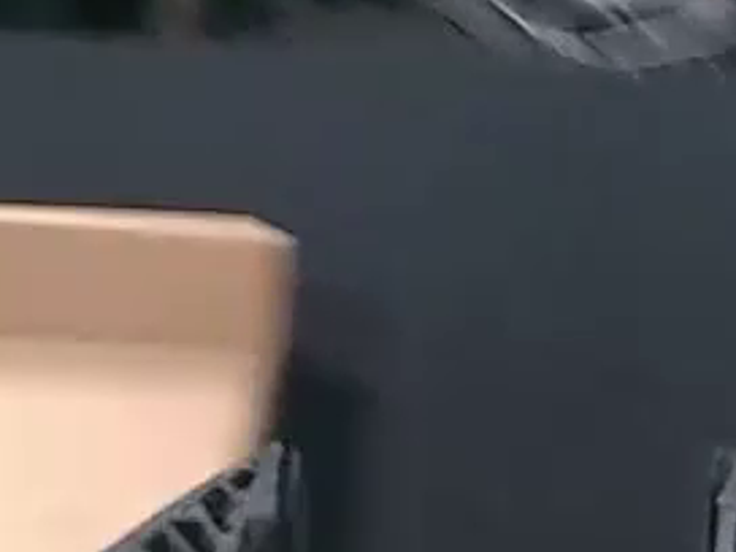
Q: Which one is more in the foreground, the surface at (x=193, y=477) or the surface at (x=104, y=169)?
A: The surface at (x=193, y=477)
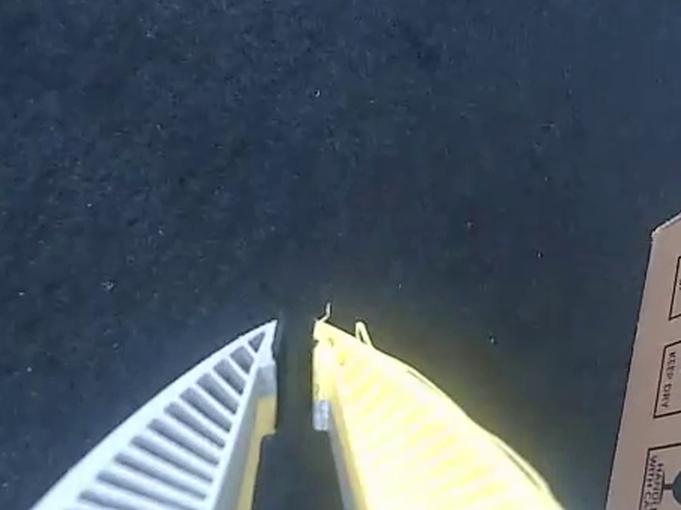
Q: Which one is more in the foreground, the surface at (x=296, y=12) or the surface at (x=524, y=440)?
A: The surface at (x=524, y=440)
